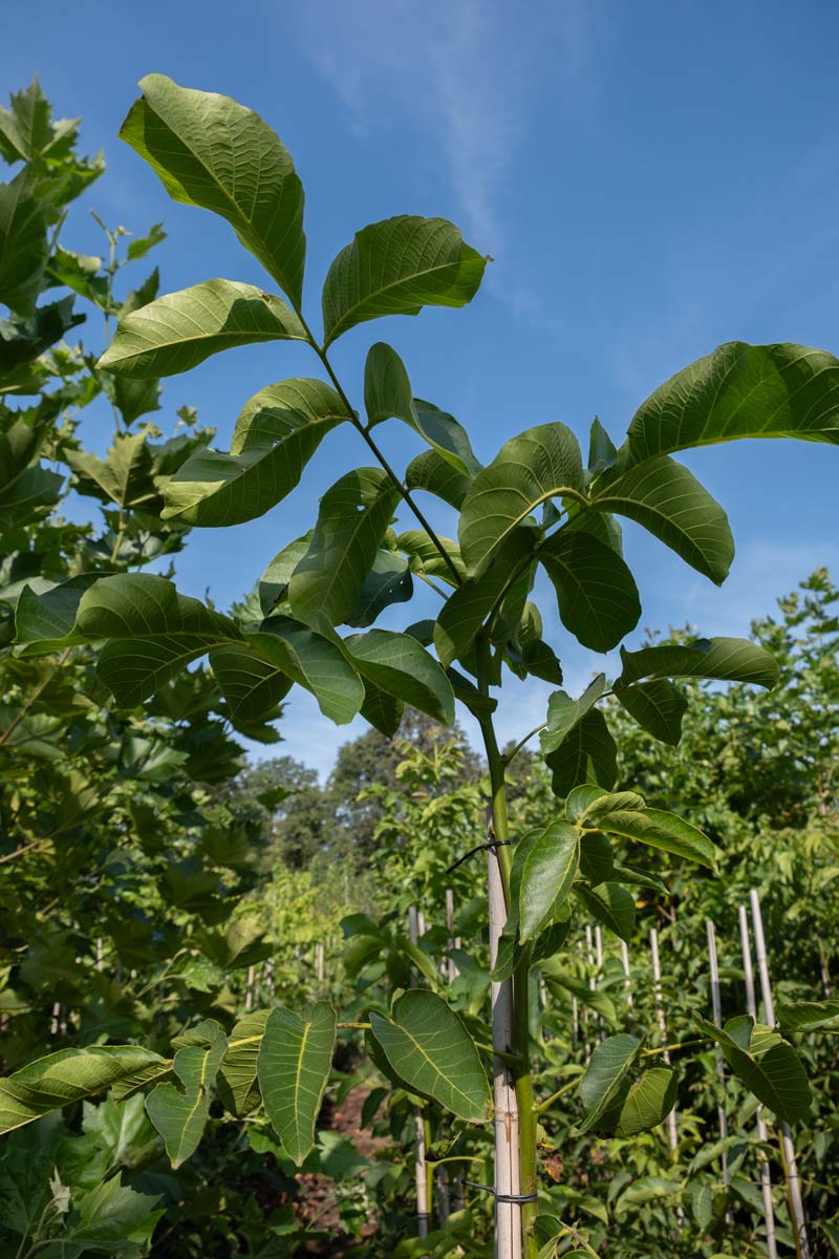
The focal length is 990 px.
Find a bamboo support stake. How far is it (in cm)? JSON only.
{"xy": [417, 1112], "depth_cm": 253.1}
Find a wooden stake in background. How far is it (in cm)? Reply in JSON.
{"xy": [717, 1051], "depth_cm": 301.6}
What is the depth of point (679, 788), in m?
4.367
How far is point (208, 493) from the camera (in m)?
1.210
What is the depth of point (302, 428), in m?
1.246
